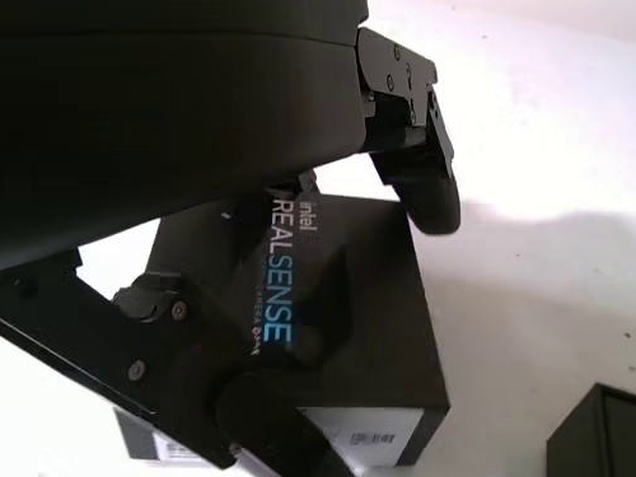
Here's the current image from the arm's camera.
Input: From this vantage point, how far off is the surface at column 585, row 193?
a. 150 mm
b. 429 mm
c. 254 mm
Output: c
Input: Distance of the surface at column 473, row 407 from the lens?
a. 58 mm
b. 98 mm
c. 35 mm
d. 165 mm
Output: d
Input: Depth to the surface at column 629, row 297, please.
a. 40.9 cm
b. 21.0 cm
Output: b
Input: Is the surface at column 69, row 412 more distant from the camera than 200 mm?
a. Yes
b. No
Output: b
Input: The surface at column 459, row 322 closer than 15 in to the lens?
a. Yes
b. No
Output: a
